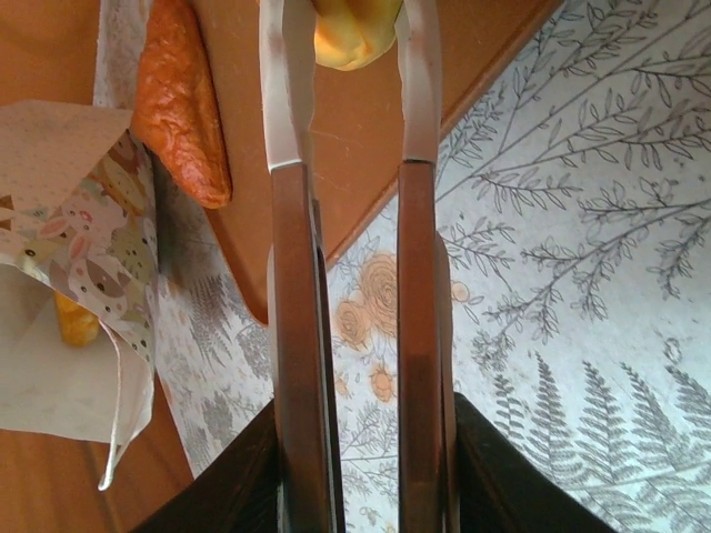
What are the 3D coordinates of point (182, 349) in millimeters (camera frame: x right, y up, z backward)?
(-229, -103, -566)

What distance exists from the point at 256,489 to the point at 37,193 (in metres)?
0.321

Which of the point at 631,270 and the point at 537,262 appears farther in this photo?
the point at 537,262

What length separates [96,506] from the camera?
68.4 centimetres

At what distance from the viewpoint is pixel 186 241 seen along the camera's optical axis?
45.3 cm

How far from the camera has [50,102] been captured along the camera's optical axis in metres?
0.411

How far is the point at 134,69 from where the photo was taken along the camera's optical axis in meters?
0.452

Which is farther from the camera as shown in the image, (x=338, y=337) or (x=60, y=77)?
(x=60, y=77)

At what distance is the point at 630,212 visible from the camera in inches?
5.04

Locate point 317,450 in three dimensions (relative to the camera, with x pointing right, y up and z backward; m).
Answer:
(-0.007, -0.030, -0.071)

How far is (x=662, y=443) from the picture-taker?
13.7cm

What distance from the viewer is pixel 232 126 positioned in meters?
0.299

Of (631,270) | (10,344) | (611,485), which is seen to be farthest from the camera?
(10,344)

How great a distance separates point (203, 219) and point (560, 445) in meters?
0.341

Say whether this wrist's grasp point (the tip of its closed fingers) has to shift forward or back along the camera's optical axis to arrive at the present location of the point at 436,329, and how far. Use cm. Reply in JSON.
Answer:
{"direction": "back", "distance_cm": 2.0}

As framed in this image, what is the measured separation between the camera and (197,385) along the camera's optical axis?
555mm

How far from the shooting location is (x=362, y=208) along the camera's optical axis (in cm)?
21.7

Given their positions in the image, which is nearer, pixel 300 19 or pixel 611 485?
pixel 300 19

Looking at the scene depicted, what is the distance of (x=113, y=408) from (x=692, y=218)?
0.427 metres

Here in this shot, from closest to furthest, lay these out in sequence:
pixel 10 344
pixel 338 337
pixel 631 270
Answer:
pixel 631 270
pixel 338 337
pixel 10 344

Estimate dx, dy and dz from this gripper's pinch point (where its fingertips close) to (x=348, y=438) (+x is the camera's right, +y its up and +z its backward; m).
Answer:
(-0.008, -0.080, -0.193)

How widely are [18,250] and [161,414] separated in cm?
61.0

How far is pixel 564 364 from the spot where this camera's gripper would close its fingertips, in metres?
0.095

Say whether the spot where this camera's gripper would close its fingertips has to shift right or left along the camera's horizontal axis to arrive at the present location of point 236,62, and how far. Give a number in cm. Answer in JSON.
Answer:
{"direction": "left", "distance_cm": 8.0}

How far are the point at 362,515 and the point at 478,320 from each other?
0.644ft

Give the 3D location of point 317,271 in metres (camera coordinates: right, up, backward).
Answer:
(-0.007, 0.000, -0.080)

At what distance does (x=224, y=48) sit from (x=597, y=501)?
0.316 metres
